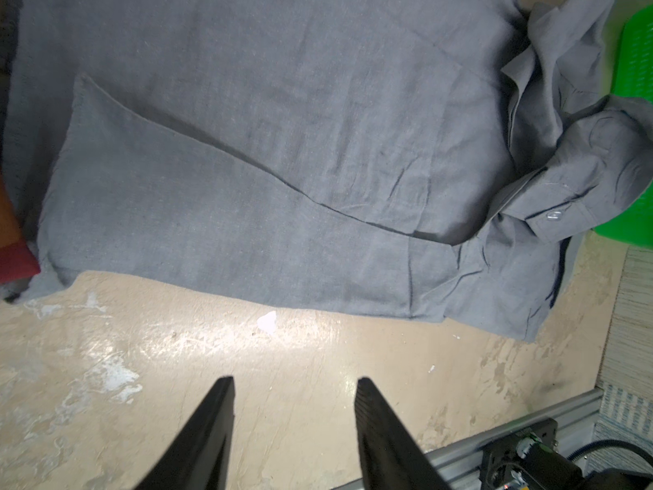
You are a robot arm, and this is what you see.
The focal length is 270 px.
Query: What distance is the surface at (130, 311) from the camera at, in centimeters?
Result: 17.1 cm.
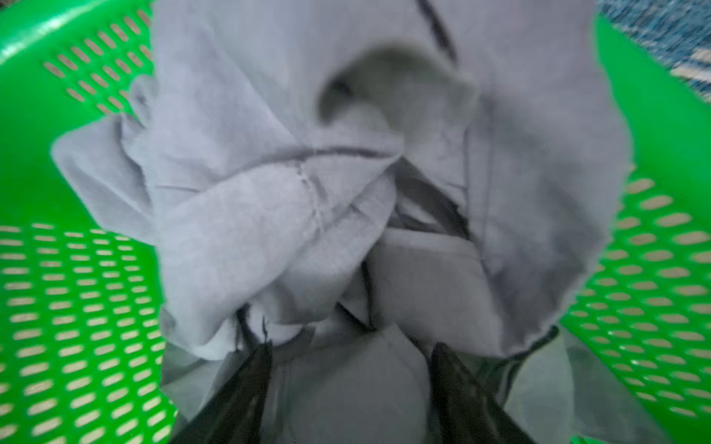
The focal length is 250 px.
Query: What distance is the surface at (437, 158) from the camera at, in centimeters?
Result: 8.7 cm.
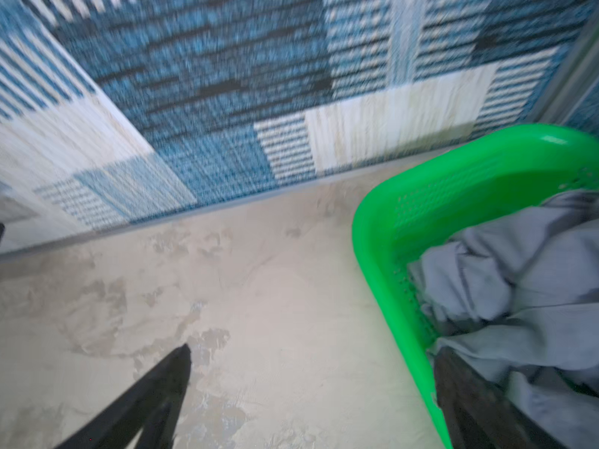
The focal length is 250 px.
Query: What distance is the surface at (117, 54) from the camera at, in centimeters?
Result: 26.0 cm.
